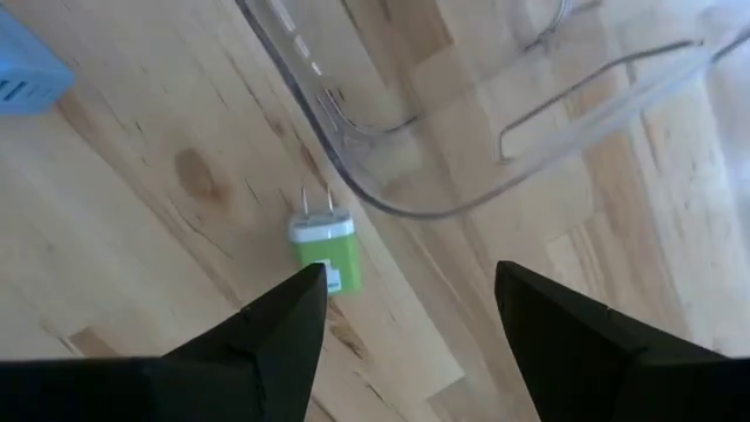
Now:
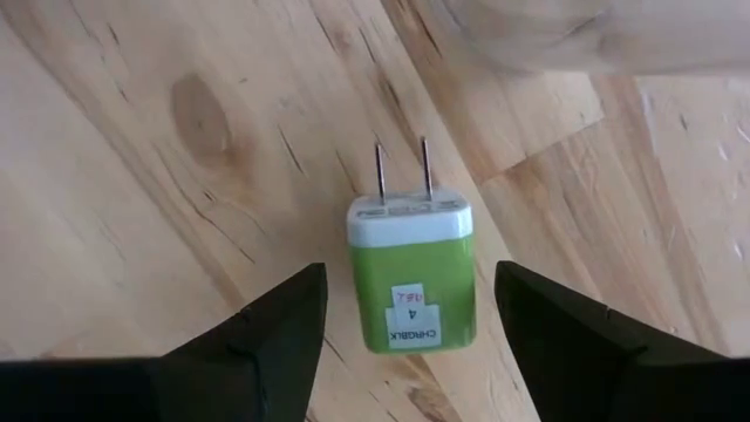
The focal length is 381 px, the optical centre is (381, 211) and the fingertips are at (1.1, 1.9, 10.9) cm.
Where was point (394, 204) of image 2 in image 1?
[313, 218]
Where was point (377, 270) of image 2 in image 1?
[306, 254]
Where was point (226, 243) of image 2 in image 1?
[213, 247]
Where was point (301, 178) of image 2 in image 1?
[259, 206]
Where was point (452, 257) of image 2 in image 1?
[345, 245]
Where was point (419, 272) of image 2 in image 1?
[328, 253]
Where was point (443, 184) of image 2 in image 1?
[339, 205]
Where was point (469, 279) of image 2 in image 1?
[354, 256]
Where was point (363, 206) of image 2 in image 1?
[296, 220]
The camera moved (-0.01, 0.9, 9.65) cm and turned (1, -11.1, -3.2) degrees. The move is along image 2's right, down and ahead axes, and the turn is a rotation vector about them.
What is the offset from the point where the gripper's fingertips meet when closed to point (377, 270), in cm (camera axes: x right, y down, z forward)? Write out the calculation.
Match in image 1: (306, 254)
Lens distortion: small
Without the rotation = (306, 254) rotated by (-1, 11.1, 3.2) degrees = (378, 258)
Parallax in y = 258 - 270 = -12 px
Pixels from centre = 258 - 211 = 47 px
Depth = (focal length · move down - pixels from centre · move ahead) / parallax = (381 · 0.9 - 47 · 9.65) / (-12) = (342.9 - 453.55) / (-12) = -110.65 / (-12) = 9.2 cm
Right of the camera = (x - centre x) · depth / focal length = (377 - 381) · 9.2 / 381 = -0.1 cm
Down from the camera = (y - centre y) · depth / focal length = (270 - 211) · 9.2 / 381 = 1.4 cm
Offset = (right, down, depth) - fingertips = (-0.1, 1.4, 9.2) - (1.1, 1.9, 10.9) = (-1.2, -0.5, -1.7) cm
Would the fingertips close on that exact spot? yes
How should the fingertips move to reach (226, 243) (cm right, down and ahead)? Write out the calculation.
Match in image 1: (213, 247)
Lens distortion: small
Without the rotation = (213, 247) rotated by (-1, 11.1, 3.2) degrees = (293, 244)
Parallax in x = 293 - 226 = 67 px
Pixels from centre = 293 - 381 = -88 px
Depth = (focal length · move right - pixels from centre · move ahead) / parallax = (381 · (-0.01) - (-88) · 9.65) / 67 = (-3.81 - (-849.2)) / 67 = 845.39 / 67 = 12.6 cm
Right of the camera = (x - centre x) · depth / focal length = (226 - 381) · 12.6 / 381 = -5.1 cm
Down from the camera = (y - centre y) · depth / focal length = (243 - 211) · 12.6 / 381 = 1.1 cm
Offset = (right, down, depth) - fingertips = (-5.1, 1.1, 12.6) - (1.1, 1.9, 10.9) = (-6.2, -0.8, 1.7) cm
Would the fingertips close on that exact spot? no
